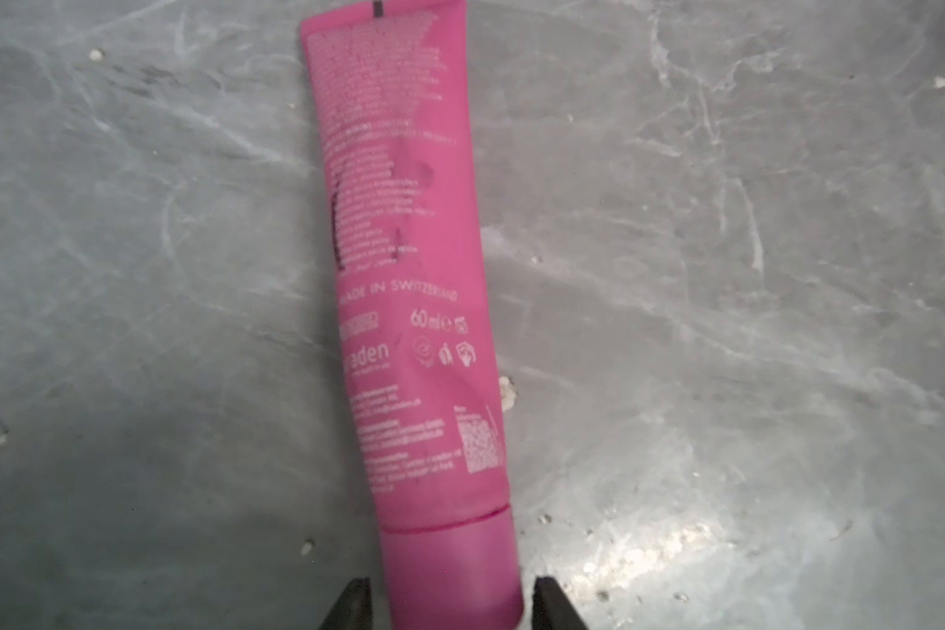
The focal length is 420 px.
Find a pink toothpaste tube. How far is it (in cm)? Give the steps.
Pixel: (411, 307)
Endpoints: (339, 329), (489, 315)
Span in pixels = √((489 - 339)² + (329 - 315)²) = 151 px
Actual span ≈ 3.3 cm
Distance from the camera = focal length · actual span / span in pixels = 420 · 3.3 / 151 = 9.2 cm
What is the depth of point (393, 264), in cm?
9.1
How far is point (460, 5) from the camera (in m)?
0.110
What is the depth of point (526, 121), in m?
0.123
